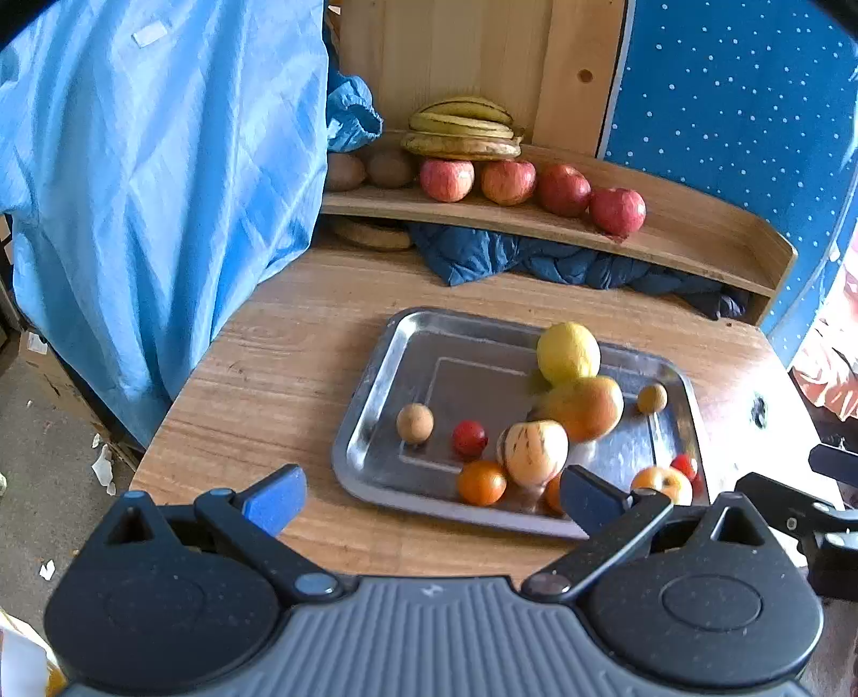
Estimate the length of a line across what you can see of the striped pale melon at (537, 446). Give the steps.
Actual size: about 4.6 cm
Edges: (511, 478), (557, 422)
Size in the image = sqrt((557 - 511)^2 + (478 - 422)^2) = 72 px
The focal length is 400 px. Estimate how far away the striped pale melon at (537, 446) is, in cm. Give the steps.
Distance from the camera = focal length * actual size / size in the image = 400 * 4.6 / 72 = 25.6 cm
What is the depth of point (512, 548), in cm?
22.5
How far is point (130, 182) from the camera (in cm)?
20.8
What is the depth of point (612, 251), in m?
0.389
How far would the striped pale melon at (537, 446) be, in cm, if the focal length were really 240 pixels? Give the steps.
Distance from the camera = focal length * actual size / size in the image = 240 * 4.6 / 72 = 15.3 cm
